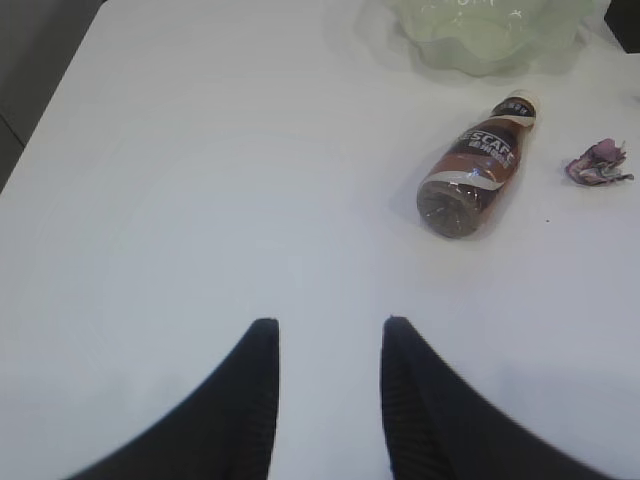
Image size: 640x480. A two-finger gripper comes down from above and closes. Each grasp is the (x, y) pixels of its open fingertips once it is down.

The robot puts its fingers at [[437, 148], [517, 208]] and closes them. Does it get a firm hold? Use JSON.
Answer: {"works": true}

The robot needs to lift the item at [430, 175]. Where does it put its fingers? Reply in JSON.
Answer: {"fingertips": [[444, 146], [527, 178]]}

